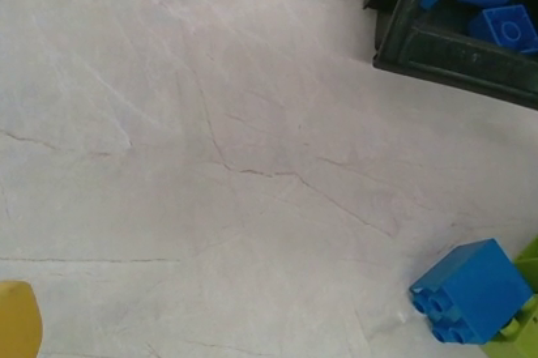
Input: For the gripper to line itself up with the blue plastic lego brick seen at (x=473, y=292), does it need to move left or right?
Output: Right.
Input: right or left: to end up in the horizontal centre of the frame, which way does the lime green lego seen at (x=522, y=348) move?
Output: Left.
